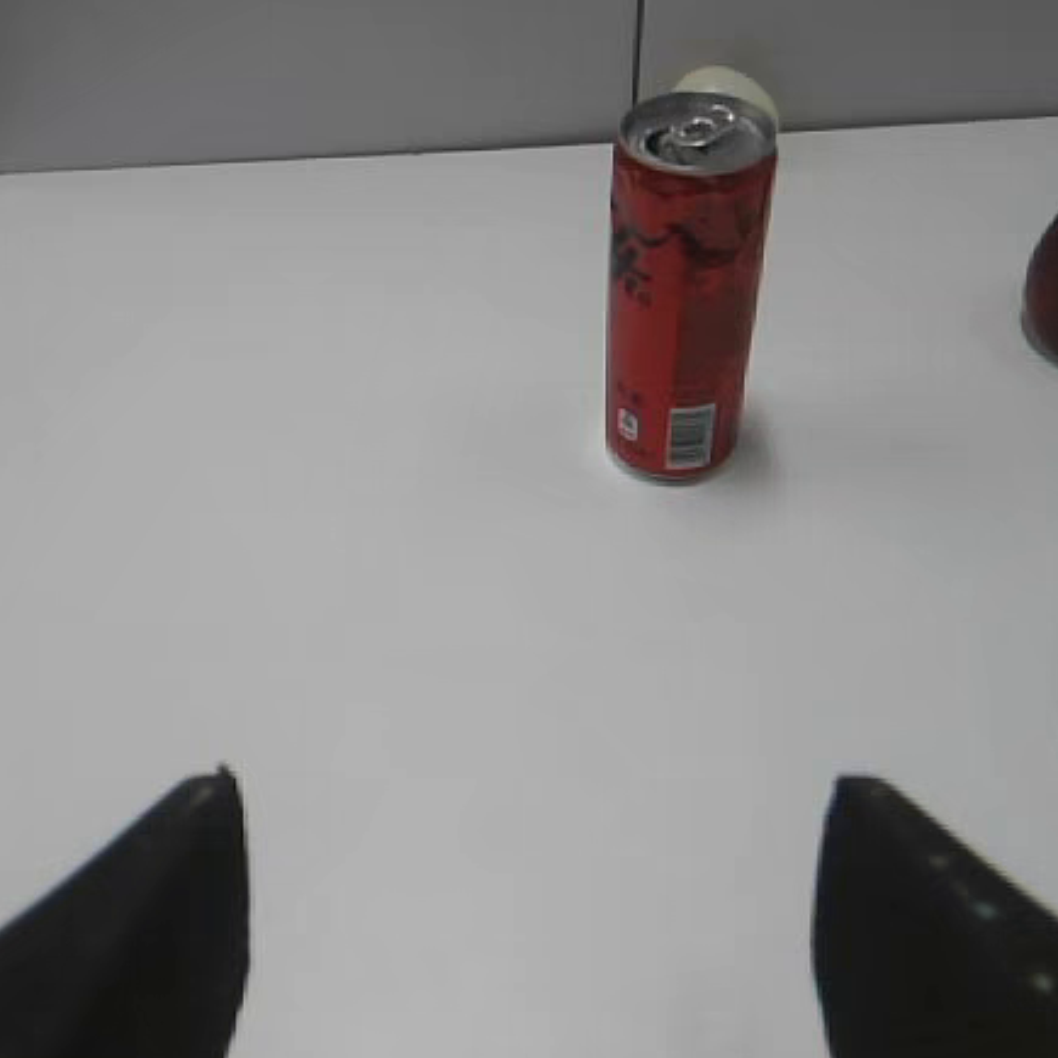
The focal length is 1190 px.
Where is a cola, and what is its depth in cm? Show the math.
Position in the image: (687, 288)
Endpoints: (608, 263), (759, 283)
Size in the image = √((759 - 608)² + (283 - 263)²) = 152 px
Physical size ≈ 5.6 cm
Depth = focal length · physical size / size in the image = 1190 · 5.6 / 152 = 43.8 cm
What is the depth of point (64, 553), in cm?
47.7
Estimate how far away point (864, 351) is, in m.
0.554
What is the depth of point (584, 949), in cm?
36.0
